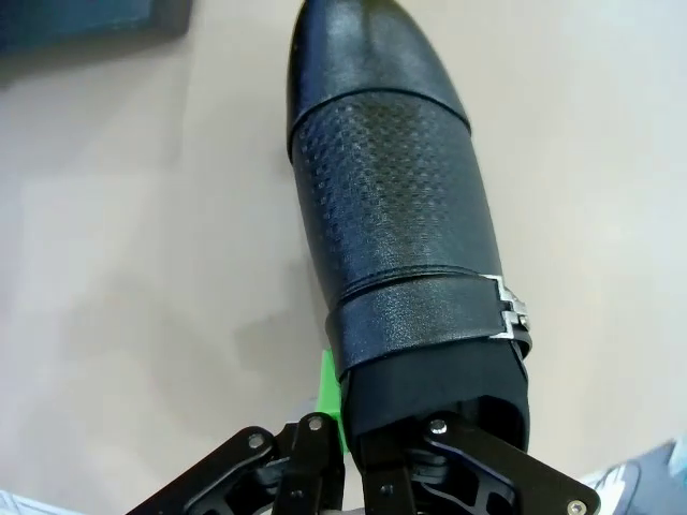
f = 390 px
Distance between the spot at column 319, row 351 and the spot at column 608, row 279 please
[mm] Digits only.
228
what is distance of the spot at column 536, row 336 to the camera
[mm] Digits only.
258
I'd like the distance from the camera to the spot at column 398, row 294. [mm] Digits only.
118
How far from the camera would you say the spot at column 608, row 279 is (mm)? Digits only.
261
